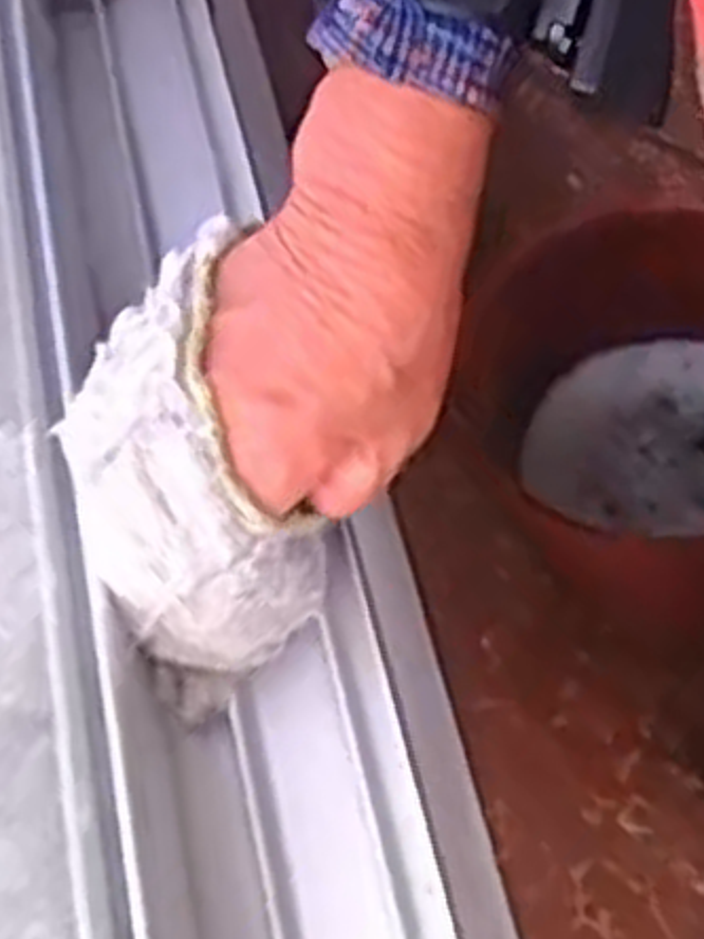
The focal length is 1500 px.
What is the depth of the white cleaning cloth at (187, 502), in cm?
44.8
